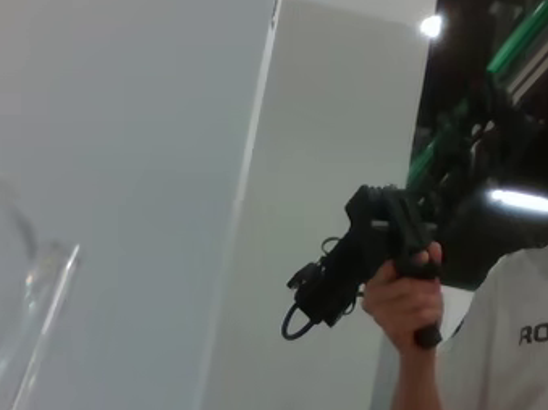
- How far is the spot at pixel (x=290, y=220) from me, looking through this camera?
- 184.7 cm
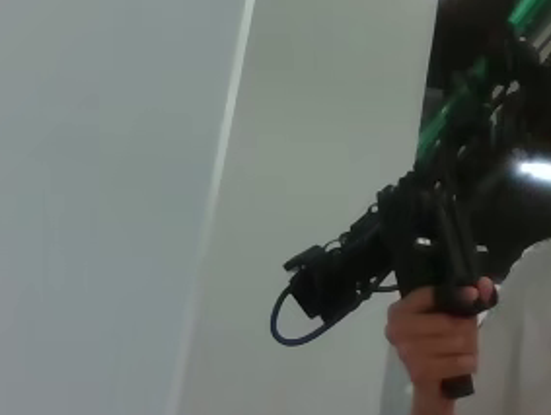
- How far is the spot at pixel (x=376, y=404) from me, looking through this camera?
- 179.7 cm
